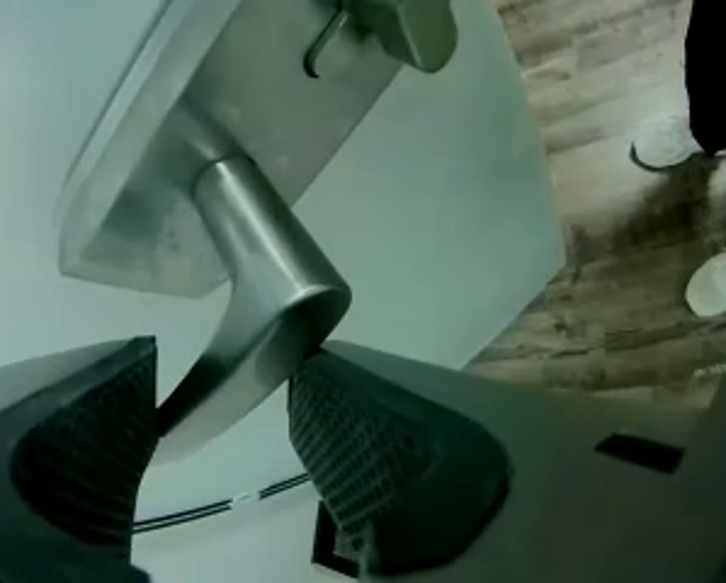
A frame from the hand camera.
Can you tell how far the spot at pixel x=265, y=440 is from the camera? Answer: 0.93m.
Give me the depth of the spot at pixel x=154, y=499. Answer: 0.72m.
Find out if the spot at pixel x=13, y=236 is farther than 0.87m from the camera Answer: No.
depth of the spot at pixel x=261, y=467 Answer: 0.93m.
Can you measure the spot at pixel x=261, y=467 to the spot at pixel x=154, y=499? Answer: 0.28m.
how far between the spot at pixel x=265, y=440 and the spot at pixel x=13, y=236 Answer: 0.74m.
